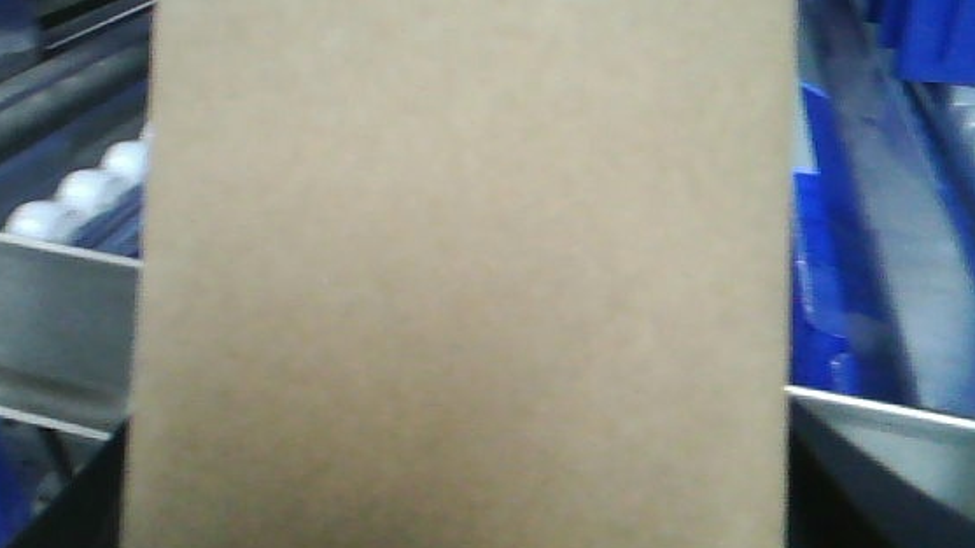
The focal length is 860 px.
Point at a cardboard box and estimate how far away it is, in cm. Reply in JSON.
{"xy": [461, 242], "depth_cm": 7.6}
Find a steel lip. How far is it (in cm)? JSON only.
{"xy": [6, 309], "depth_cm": 36.3}
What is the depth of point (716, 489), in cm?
7.8
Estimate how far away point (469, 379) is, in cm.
7.6
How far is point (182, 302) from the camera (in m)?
0.079
